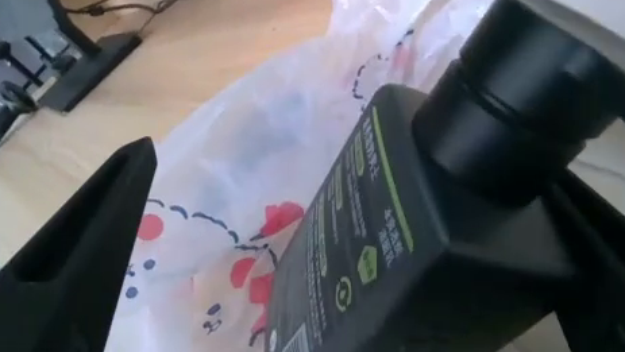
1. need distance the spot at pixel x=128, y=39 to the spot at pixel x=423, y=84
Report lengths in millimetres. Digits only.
608
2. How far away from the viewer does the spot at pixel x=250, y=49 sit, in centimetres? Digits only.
44.6
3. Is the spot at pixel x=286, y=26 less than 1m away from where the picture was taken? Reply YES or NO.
YES
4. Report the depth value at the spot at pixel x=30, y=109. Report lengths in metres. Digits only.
0.733
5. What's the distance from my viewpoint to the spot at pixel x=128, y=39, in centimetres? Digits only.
69.3
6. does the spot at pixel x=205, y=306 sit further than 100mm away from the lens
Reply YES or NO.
YES
